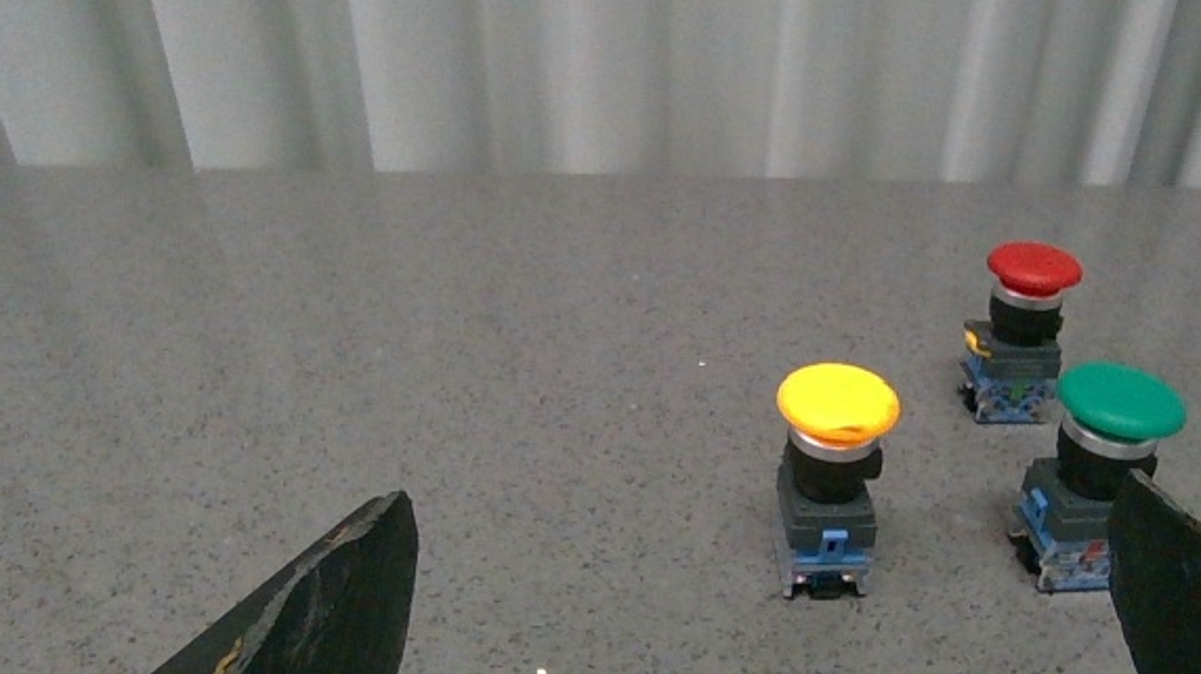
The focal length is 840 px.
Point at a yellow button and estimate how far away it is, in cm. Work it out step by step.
Position in the image: (843, 406)
Opposite edges: (777, 404), (899, 404)
Size in the image = 899 - 777 = 122 px
True size ≈ 3.9 cm
Depth = focal length · true size / size in the image = 840 · 3.9 / 122 = 26.9 cm
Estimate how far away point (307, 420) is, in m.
0.386
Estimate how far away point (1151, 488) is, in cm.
9.5
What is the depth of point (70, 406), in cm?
39.6
